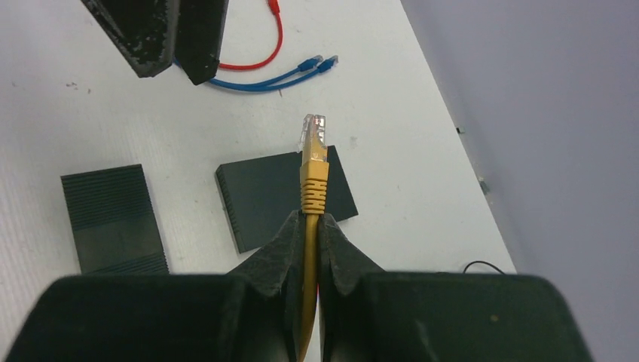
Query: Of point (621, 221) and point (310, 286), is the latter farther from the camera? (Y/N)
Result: N
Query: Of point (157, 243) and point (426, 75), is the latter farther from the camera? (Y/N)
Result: Y
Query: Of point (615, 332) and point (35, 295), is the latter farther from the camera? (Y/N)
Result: N
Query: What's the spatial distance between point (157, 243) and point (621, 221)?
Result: Just about 24.6 in.
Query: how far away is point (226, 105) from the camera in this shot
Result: Approximately 16.2 in.
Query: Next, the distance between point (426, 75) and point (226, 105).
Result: They're about 16.4 in apart.
